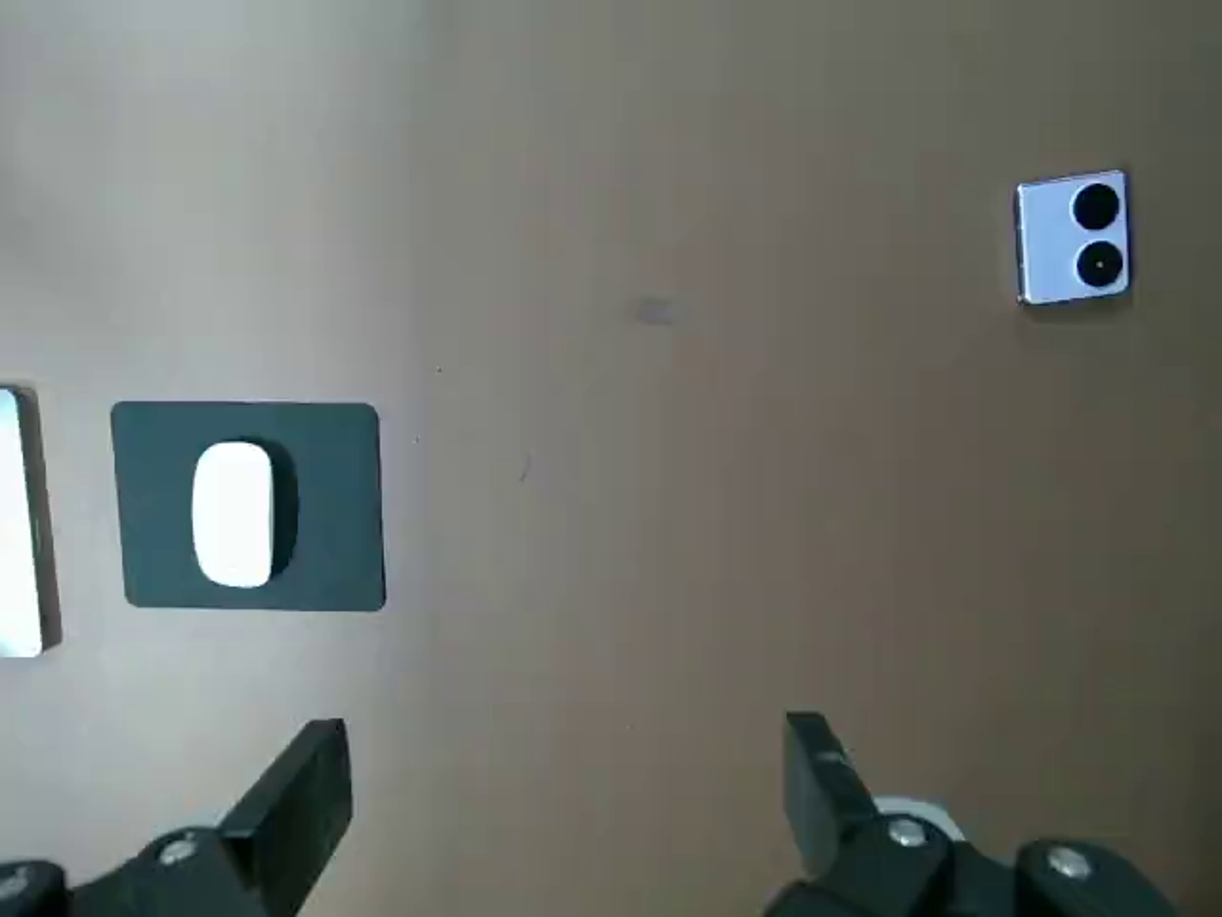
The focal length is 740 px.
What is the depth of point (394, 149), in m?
0.54
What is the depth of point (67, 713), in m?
0.60
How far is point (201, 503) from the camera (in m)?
0.56
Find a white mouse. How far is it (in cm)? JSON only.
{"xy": [231, 495], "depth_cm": 55.5}
